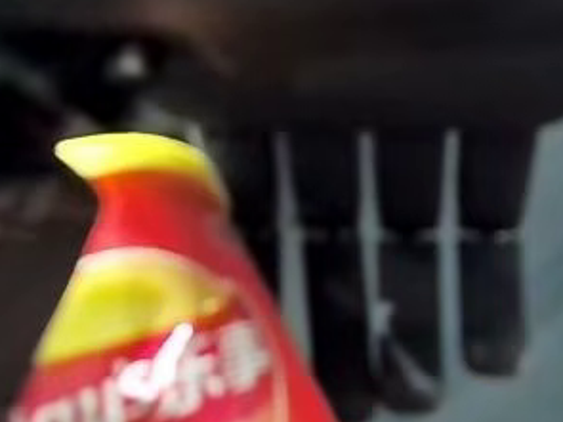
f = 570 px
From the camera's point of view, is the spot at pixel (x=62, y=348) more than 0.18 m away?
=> No
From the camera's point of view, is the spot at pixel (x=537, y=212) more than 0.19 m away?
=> Yes
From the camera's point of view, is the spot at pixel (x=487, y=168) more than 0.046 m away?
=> Yes
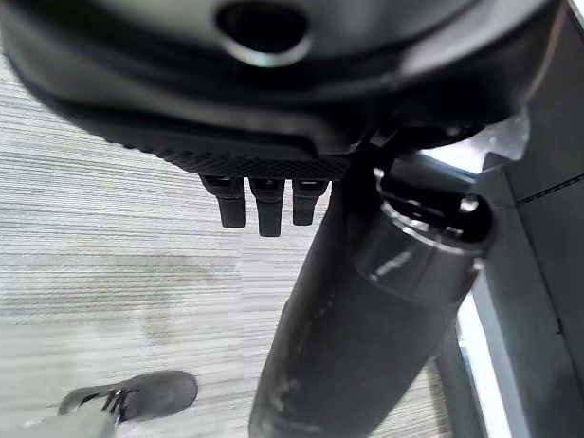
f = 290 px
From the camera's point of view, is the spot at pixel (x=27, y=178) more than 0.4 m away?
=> Yes
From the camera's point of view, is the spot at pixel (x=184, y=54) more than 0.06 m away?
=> No
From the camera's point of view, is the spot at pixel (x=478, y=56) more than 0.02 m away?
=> Yes
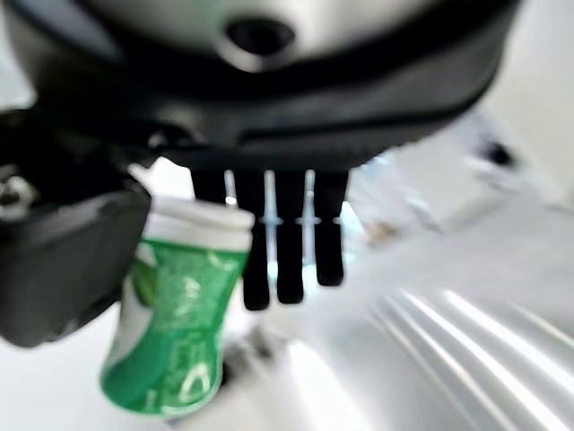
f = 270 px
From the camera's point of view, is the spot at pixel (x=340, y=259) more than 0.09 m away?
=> Yes
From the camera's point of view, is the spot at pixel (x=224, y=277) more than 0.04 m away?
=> Yes
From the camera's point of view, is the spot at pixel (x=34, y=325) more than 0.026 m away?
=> Yes
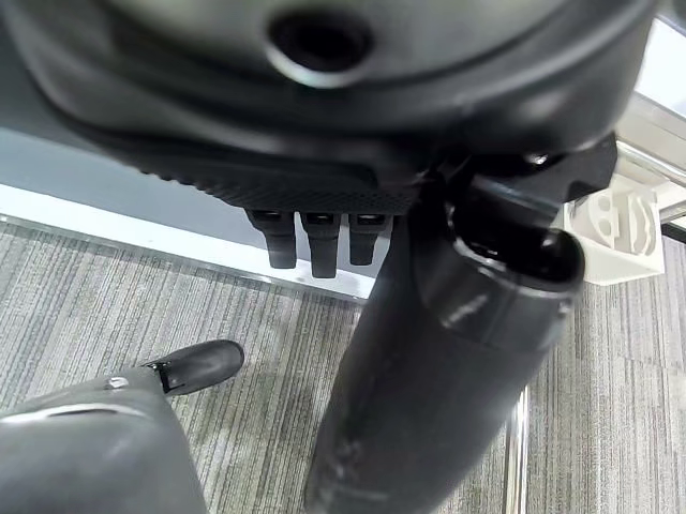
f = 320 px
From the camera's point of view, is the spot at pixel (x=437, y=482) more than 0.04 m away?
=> Yes
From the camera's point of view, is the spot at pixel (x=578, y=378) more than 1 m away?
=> No
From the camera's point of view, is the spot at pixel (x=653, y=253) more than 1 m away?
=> No
